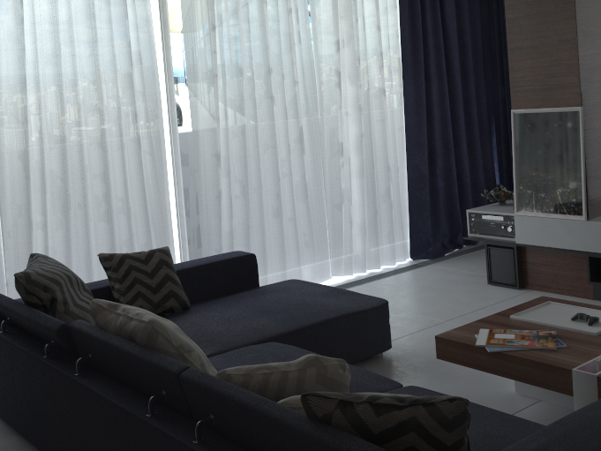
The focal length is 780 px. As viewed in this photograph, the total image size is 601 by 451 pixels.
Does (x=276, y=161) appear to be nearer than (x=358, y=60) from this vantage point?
Yes

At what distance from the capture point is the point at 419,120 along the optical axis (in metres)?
6.39

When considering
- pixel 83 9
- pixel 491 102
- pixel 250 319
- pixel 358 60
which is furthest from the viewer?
pixel 491 102

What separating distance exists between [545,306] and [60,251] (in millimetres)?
2682

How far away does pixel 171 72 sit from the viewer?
5.03 m

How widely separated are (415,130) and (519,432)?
4085 millimetres

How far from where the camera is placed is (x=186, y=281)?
14.4 ft

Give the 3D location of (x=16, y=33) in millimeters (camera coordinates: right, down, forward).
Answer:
(-1606, -1080, 4223)

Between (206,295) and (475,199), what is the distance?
10.8ft

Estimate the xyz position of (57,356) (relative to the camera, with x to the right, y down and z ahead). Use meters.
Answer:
(-0.98, 0.53, 3.18)

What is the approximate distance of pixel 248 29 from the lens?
17.2ft

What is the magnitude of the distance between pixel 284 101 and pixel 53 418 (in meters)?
3.01

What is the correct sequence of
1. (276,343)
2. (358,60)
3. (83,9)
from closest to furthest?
(276,343)
(83,9)
(358,60)

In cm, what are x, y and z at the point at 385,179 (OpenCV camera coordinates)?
(67, -37, 621)

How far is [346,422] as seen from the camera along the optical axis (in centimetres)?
197

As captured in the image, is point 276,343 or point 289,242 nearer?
point 276,343

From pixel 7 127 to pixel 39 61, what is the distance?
43 centimetres

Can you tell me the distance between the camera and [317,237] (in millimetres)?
5822

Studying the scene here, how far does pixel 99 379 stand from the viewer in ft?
9.47

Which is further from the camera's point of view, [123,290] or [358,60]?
[358,60]

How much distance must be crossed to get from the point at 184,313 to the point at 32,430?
3.36 ft

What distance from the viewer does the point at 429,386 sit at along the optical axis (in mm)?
3843

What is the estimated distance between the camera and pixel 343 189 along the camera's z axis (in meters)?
5.88
